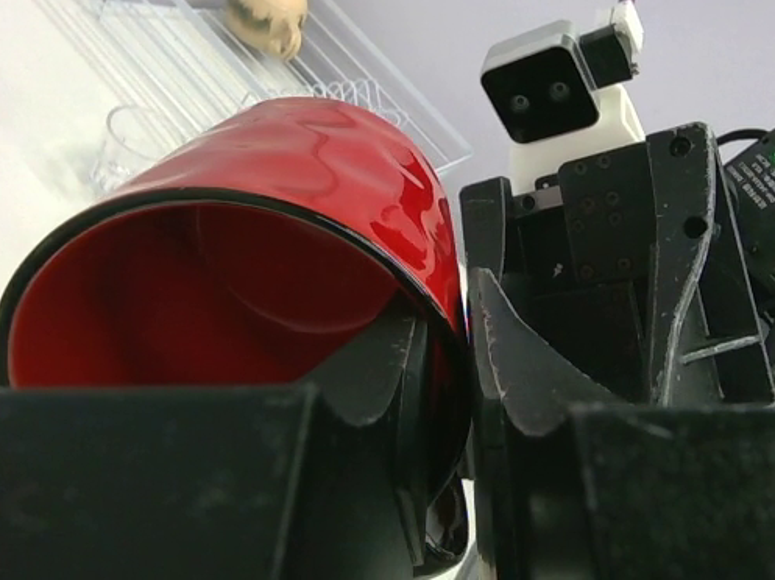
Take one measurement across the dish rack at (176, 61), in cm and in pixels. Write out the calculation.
True span ≈ 42.2 cm
Edge pixels: (69, 9), (410, 84)
Span in pixels = √((410 - 69)² + (84 - 9)²) = 349 px
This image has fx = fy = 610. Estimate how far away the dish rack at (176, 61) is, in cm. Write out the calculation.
Distance from the camera = focal length × true span / span in pixels = 610 × 42.2 / 349 = 73.8 cm
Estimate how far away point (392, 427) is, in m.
0.067
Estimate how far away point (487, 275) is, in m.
0.137
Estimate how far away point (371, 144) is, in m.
0.143
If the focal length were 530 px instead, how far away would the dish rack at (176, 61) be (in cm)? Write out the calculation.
Distance from the camera = focal length × true span / span in pixels = 530 × 42.2 / 349 = 64.1 cm
